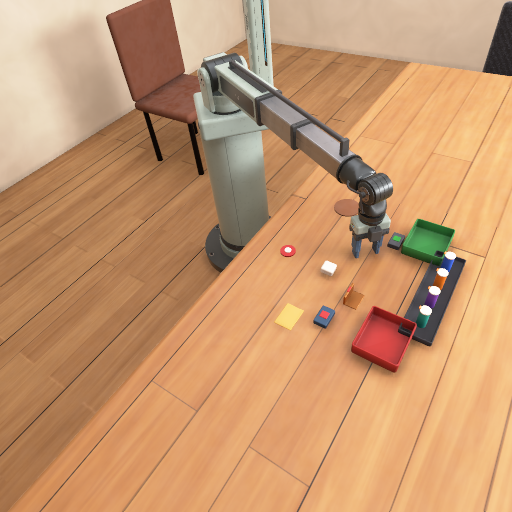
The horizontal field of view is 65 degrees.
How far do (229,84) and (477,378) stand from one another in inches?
46.12

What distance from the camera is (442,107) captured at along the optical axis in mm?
1678

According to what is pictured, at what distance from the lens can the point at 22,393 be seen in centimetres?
179.0

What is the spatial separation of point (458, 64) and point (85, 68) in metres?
3.167

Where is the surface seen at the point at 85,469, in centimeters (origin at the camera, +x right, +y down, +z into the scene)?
(-35.0, 43.9, 82.2)

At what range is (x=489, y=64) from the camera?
86.28 inches

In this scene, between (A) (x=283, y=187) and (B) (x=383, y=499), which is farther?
(A) (x=283, y=187)

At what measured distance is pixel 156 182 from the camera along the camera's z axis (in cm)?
280.9

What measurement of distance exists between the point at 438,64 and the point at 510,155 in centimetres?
274.5

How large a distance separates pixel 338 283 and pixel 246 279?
25.5cm

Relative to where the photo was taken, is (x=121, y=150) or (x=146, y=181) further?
(x=121, y=150)

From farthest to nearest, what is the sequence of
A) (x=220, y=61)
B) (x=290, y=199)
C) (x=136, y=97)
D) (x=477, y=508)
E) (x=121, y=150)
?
(x=121, y=150)
(x=136, y=97)
(x=220, y=61)
(x=290, y=199)
(x=477, y=508)

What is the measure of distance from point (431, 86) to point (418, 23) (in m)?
2.232

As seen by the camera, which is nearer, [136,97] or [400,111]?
[400,111]

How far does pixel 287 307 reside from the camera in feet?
3.440

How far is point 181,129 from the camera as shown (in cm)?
329.0

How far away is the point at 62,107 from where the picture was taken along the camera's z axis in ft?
10.039

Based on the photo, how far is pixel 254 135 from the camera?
169.3cm

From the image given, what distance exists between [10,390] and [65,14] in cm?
255.1

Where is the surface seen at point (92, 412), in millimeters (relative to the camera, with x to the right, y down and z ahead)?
(-694, 665, 1699)

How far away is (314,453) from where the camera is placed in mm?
803

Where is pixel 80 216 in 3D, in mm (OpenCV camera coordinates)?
(-1151, -259, 2624)

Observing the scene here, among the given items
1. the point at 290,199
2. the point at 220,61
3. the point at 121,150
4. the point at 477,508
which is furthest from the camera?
the point at 121,150
